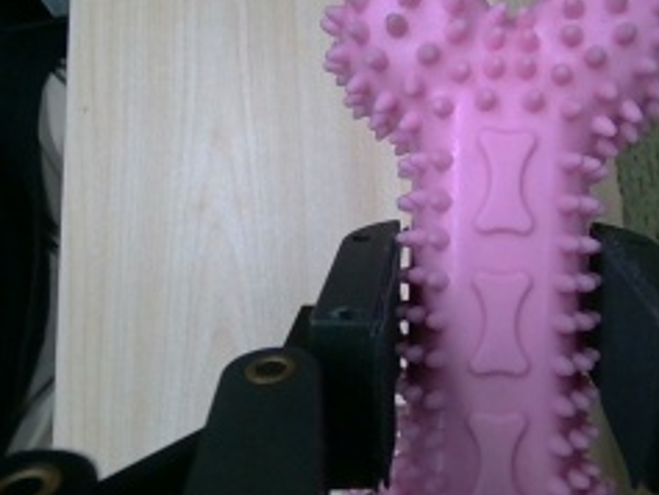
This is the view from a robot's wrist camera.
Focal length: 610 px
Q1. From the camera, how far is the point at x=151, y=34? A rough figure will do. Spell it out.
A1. twenty-nine centimetres

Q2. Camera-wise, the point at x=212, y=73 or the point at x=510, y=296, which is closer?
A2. the point at x=510, y=296

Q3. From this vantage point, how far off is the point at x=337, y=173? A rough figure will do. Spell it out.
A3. twenty-six centimetres

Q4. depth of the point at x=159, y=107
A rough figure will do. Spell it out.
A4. twenty-eight centimetres

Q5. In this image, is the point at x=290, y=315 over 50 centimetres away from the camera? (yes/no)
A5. no

